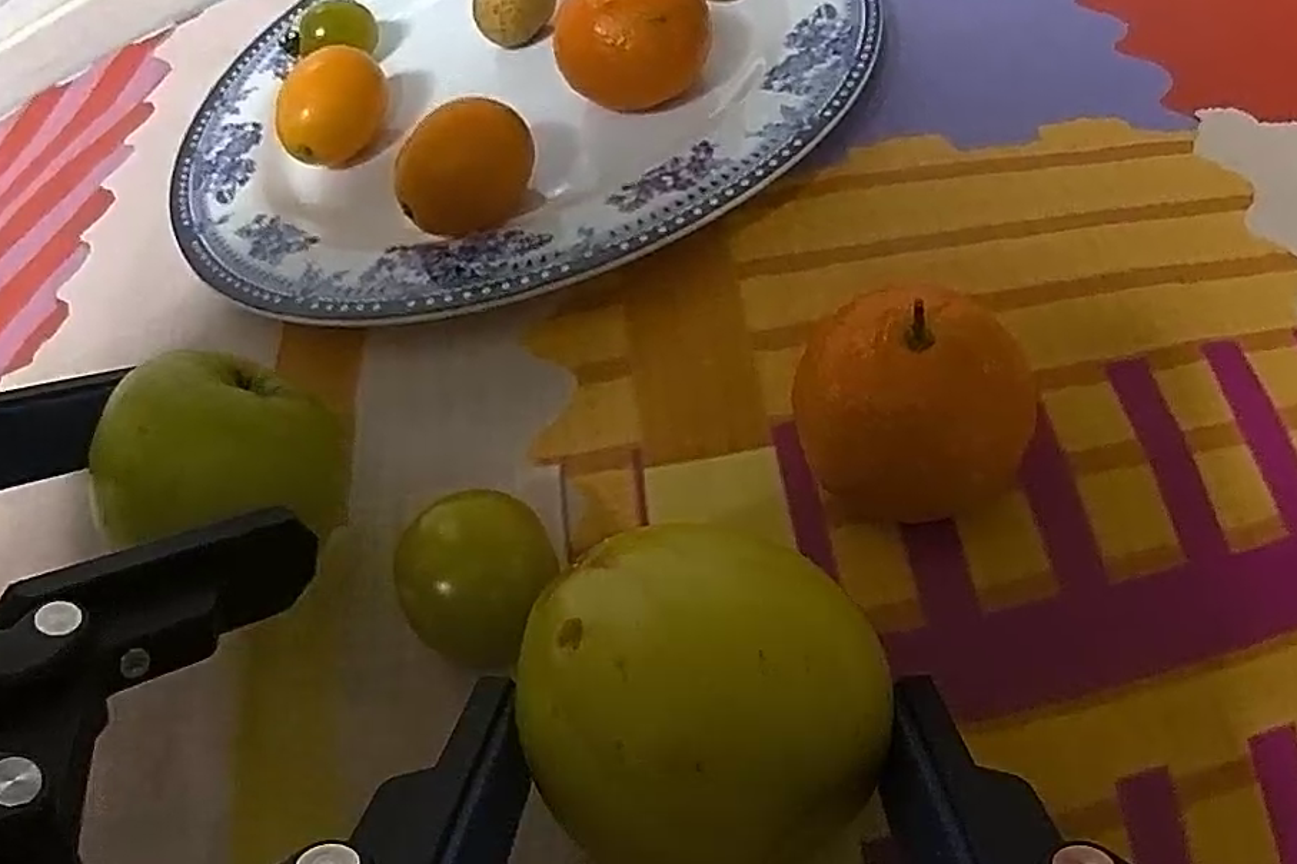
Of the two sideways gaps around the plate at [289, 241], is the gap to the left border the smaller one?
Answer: yes
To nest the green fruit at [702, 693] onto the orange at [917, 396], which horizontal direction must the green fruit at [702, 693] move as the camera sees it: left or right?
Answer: right
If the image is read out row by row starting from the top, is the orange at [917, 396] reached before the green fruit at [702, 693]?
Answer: yes
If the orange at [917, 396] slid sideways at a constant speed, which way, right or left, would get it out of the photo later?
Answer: left
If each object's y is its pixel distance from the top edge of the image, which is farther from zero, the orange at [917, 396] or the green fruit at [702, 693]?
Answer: the green fruit
